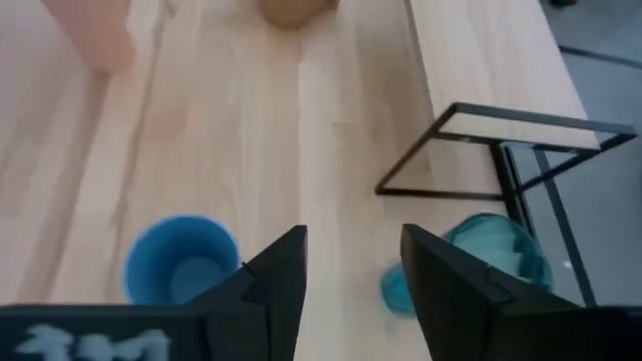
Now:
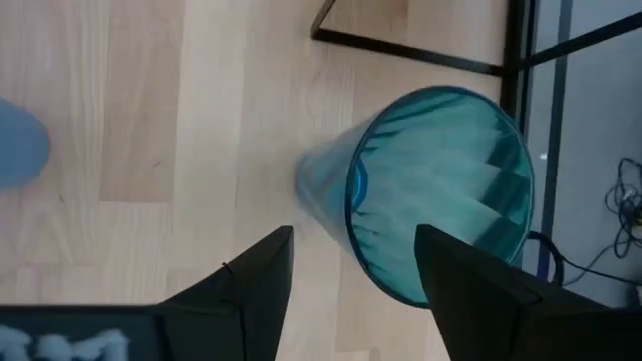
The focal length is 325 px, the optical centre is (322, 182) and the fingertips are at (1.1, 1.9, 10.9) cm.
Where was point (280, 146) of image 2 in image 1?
[367, 270]
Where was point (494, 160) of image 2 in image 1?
[516, 249]
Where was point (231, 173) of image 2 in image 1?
[338, 293]
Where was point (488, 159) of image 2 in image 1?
[515, 249]
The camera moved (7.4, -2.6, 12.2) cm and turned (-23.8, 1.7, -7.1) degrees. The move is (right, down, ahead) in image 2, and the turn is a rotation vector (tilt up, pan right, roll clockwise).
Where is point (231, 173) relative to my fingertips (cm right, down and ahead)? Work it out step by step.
In image 1: (338, 293)
Lens distortion: small
Corrected for the turn = (338, 293) rotated by (23.8, -1.7, 7.1) degrees = (323, 155)
Disparity in x = 323 - 231 = 92 px
Pixels from centre = 323 - 322 = 1 px
Depth = (focal length × move right - pixels from centre × move ahead) / disparity = (325 × 7.4 - 1 × 12.2) / 92 = (2405 - 12.2) / 92 = 2392.8 / 92 = 26.0 cm
Right of the camera = (x - centre x) × depth / focal length = (231 - 322) × 26.0 / 325 = -7.3 cm
Down from the camera = (y - centre y) × depth / focal length = (173 - 182) × 26.0 / 325 = -0.7 cm
Offset = (right, down, depth) - fingertips = (-7.3, -0.7, 26.0) - (1.1, 1.9, 10.9) = (-8.4, -2.6, 15.1) cm
Between the fingers? no
